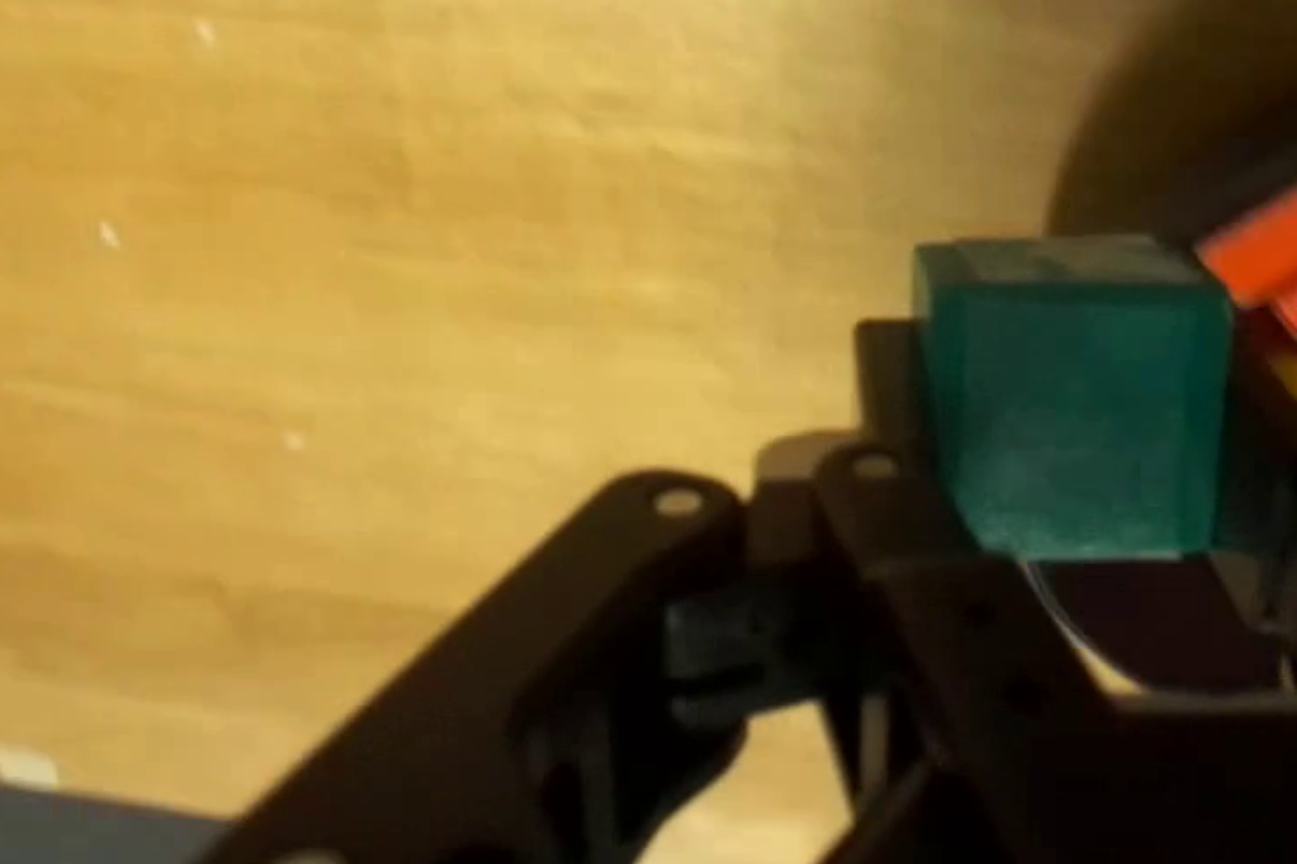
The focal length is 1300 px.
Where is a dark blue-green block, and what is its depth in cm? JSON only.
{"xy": [1077, 326], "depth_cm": 14.4}
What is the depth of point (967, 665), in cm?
9.0
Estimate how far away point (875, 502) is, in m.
0.119
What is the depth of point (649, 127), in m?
0.293
